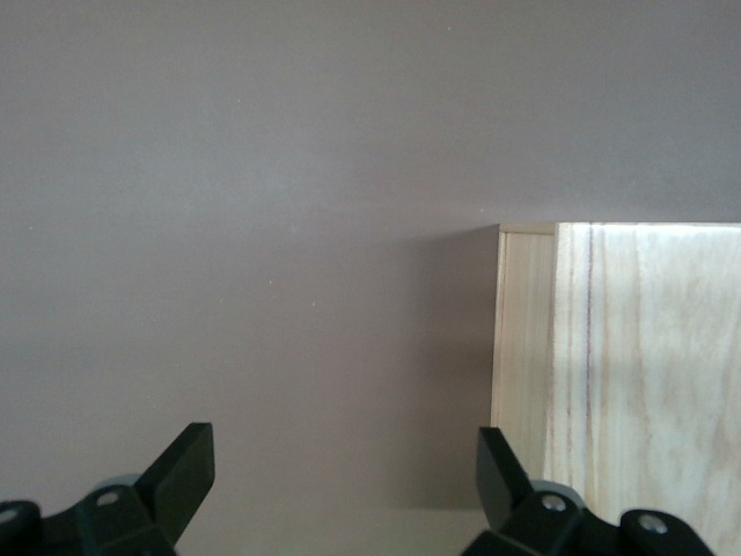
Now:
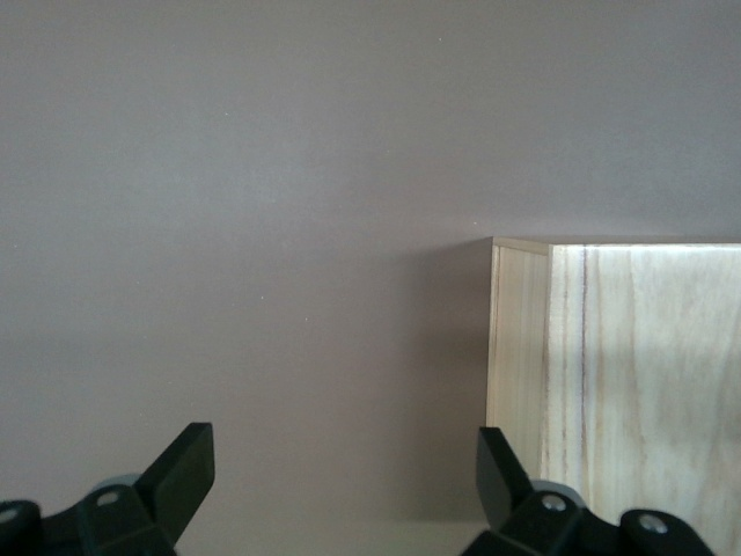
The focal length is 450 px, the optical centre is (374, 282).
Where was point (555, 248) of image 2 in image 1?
[561, 225]
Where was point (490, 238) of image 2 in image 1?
[497, 225]
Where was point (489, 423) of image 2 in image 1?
[494, 410]
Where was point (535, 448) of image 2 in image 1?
[540, 427]
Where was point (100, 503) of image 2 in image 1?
on the gripper
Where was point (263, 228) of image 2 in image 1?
[272, 213]
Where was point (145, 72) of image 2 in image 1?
[160, 59]
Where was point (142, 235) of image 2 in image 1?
[154, 219]
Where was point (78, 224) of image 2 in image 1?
[91, 207]
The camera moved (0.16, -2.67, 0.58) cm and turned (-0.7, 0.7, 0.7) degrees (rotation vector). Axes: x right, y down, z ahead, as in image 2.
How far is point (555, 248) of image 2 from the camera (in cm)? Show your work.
Same point in image 1: (561, 225)
Lens distortion: small
With the camera's turn undone = (561, 225) rotated by (0.7, -0.7, -0.7) degrees = (554, 217)
Parallax in y = 217 - 248 = -31 px
Pixels from centre = 217 - 282 = -65 px
Depth = (focal length × move down - pixels from centre × move ahead) / parallax = (450 × (-2.67) - (-65) × 0.58) / (-31) = (-1201.5 - (-37.7)) / (-31) = -1163.8 / (-31) = 37.5 cm
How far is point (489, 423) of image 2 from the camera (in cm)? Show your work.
Same point in image 1: (494, 410)
Lens distortion: small
With the camera's turn undone = (494, 410) rotated by (0.7, -0.7, -0.7) degrees = (489, 402)
Parallax in y = 402 - 423 = -21 px
Pixels from centre = 402 - 282 = 120 px
Depth = (focal length × move down - pixels from centre × move ahead) / parallax = (450 × (-2.67) - 120 × 0.58) / (-21) = (-1201.5 - 69.6) / (-21) = -1271.1 / (-21) = 60.5 cm
